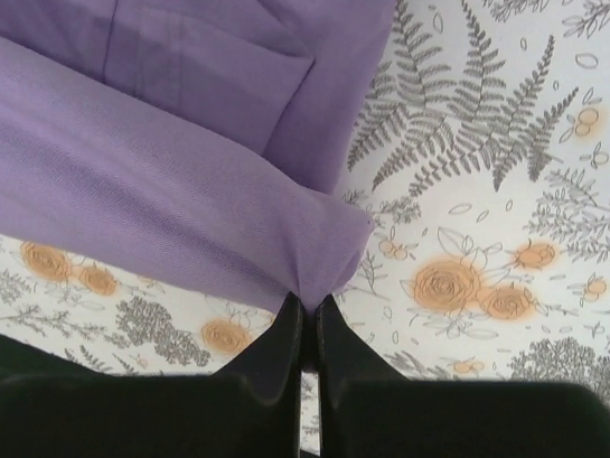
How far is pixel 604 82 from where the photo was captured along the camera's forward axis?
20.0cm

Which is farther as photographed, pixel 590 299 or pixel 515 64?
pixel 590 299

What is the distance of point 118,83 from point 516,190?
8.52 inches

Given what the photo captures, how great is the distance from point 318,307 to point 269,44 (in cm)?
14.0

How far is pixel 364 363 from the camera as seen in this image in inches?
3.31

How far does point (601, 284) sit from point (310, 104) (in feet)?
0.666

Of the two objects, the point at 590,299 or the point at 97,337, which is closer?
the point at 590,299

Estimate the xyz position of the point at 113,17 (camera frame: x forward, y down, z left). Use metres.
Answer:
(0.214, -0.101, 0.092)

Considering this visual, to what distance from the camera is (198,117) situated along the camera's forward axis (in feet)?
0.744

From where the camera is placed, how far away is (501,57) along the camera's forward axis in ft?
0.666

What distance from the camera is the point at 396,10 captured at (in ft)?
0.660

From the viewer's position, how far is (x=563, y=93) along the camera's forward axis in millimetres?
206

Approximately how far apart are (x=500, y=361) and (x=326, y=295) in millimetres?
224

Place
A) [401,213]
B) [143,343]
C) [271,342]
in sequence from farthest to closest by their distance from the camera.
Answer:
[143,343] → [401,213] → [271,342]

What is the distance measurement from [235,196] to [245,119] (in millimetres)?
85

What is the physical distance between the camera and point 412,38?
20.6 cm

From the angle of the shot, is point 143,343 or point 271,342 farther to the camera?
point 143,343

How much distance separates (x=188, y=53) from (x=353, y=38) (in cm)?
7.9

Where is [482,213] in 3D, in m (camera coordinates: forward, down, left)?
(0.247, -0.009, -0.101)

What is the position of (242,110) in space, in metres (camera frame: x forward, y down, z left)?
(0.223, -0.059, 0.031)

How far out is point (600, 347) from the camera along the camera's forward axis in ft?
0.924

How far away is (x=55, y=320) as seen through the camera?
1.212 feet

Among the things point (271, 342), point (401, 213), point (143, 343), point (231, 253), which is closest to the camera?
point (271, 342)
